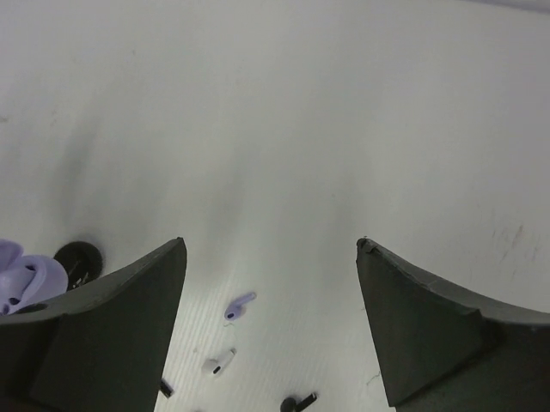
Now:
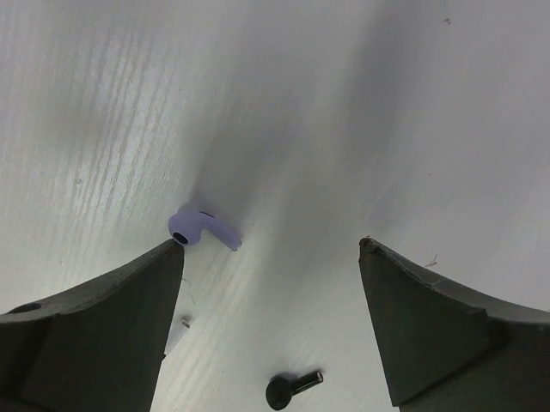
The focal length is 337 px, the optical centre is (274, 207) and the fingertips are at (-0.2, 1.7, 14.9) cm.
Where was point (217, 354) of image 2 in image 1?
[251, 377]
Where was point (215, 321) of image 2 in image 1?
[249, 352]
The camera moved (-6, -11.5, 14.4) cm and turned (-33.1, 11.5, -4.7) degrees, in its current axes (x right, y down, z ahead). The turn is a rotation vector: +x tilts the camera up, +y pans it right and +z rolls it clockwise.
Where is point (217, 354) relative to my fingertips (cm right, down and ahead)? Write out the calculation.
Match in image 1: (251, 377)
Lens distortion: small
With the camera's turn undone = (251, 377) rotated by (33.1, -11.5, 4.7) degrees = (180, 166)
Disparity in y = 166 - 354 = -188 px
Pixels from centre = 166 - 207 = -41 px
Depth = (focal length * move down - pixels from centre * move ahead) / disparity = (337 * (-11.5) - (-41) * 14.4) / (-188) = (-3875.5 - (-590.4)) / (-188) = -3285.1 / (-188) = 17.5 cm
Right of the camera = (x - centre x) * depth / focal length = (217 - 274) * 17.5 / 337 = -3.0 cm
Down from the camera = (y - centre y) * depth / focal length = (354 - 207) * 17.5 / 337 = 7.6 cm
Offset = (right, down, depth) - fingertips = (-3.0, 7.6, 17.5) - (-0.2, 1.7, 14.9) = (-2.8, 5.9, 2.6) cm
Is that point where the fingertips would close? no
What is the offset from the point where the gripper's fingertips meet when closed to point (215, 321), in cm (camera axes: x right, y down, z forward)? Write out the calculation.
Match in image 1: (249, 352)
Lens distortion: small
With the camera's turn undone = (249, 352) rotated by (33.1, -11.5, 4.7) degrees = (178, 144)
Disparity in y = 144 - 321 = -177 px
Pixels from centre = 144 - 207 = -63 px
Depth = (focal length * move down - pixels from centre * move ahead) / disparity = (337 * (-11.5) - (-63) * 14.4) / (-177) = (-3875.5 - (-907.2)) / (-177) = -2968.3 / (-177) = 16.8 cm
Right of the camera = (x - centre x) * depth / focal length = (215 - 274) * 16.8 / 337 = -2.9 cm
Down from the camera = (y - centre y) * depth / focal length = (321 - 207) * 16.8 / 337 = 5.7 cm
Offset = (right, down, depth) - fingertips = (-2.9, 5.7, 16.8) - (-0.2, 1.7, 14.9) = (-2.7, 4.0, 1.9) cm
Is that point where the fingertips would close? no
